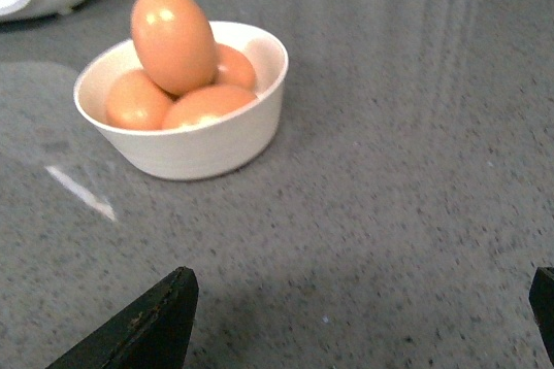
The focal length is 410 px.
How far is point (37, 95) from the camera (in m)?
0.308
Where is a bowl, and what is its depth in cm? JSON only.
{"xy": [202, 151], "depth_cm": 20.6}
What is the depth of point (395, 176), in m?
0.228
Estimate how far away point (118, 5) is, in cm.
42.5
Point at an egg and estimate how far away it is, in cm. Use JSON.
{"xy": [170, 29], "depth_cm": 20.4}
